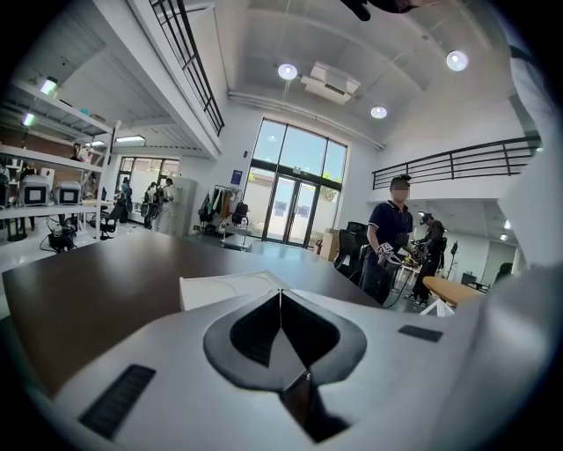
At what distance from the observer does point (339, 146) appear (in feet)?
16.086

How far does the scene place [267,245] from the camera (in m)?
4.386

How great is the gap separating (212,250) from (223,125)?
16.431 ft

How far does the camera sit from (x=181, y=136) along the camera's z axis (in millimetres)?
2746

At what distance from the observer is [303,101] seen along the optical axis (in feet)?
12.814

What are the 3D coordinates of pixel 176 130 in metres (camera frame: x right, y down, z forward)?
(-2.679, -2.390, 2.438)

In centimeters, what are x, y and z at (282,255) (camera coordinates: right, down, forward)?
(5.1, 88.6, 359.8)

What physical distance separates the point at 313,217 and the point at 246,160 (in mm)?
3183

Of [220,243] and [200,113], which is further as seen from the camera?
[220,243]

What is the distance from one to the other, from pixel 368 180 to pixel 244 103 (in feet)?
19.293

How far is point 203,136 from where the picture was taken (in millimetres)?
2612

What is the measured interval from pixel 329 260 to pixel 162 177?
6567 mm

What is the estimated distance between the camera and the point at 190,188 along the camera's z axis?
3.544 metres

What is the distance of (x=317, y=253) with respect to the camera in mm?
4642

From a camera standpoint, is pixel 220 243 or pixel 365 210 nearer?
pixel 220 243

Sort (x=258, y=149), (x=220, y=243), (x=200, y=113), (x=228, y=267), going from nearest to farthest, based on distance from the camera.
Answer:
(x=228, y=267) < (x=200, y=113) < (x=220, y=243) < (x=258, y=149)

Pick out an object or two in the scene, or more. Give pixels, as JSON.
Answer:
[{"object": "person", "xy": [387, 247]}]

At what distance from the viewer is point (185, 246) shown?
60.2 centimetres
